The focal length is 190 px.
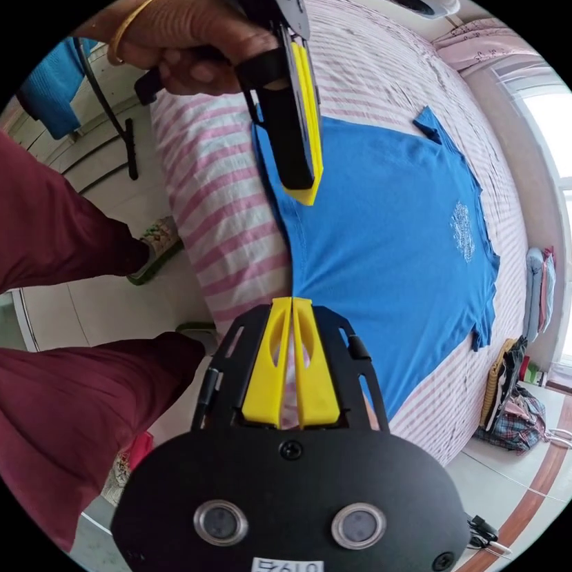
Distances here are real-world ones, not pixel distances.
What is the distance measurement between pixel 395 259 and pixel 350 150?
0.933 feet

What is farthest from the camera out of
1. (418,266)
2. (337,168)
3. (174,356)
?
(174,356)

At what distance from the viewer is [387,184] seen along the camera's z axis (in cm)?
41.8

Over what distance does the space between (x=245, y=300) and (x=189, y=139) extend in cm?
35.3

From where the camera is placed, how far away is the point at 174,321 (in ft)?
3.674

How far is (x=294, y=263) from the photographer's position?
0.339 m

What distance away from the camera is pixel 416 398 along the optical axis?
0.479 meters

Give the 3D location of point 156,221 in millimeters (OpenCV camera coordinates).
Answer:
(-790, -402, 996)

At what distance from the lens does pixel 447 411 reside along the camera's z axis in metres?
0.559

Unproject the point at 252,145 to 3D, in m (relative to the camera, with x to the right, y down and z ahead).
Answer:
(-0.068, -0.280, 0.326)

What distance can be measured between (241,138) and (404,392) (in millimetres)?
750

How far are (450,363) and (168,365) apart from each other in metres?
1.088

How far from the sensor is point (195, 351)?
2.855 ft

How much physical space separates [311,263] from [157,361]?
25.03 inches

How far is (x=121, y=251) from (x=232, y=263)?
684 mm

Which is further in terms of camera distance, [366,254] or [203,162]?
[366,254]

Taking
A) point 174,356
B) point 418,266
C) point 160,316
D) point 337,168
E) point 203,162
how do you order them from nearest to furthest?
point 203,162 → point 337,168 → point 418,266 → point 174,356 → point 160,316

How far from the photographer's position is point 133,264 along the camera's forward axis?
79.0 centimetres

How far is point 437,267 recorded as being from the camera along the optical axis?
0.475 metres

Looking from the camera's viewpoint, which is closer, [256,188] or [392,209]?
[256,188]

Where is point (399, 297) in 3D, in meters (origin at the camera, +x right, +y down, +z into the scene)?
(0.282, 0.025, 0.429)

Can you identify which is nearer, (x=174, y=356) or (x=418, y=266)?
(x=418, y=266)

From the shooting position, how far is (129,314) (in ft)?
3.343
